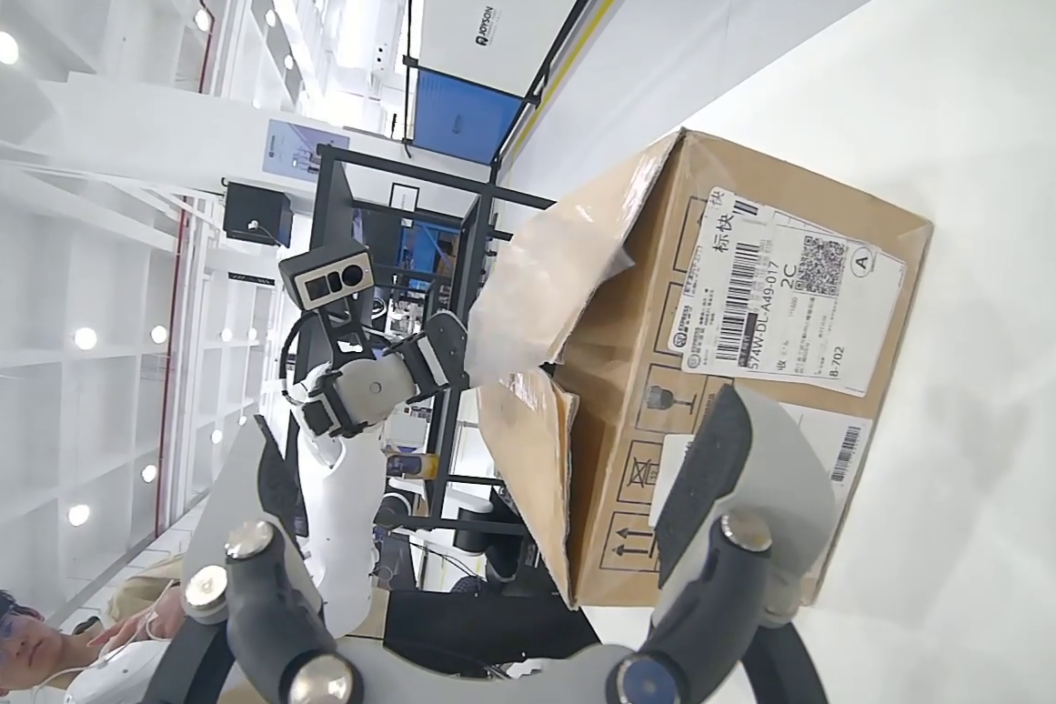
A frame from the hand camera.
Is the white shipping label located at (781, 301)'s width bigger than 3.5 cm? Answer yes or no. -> yes
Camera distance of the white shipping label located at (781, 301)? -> approximately 219 mm
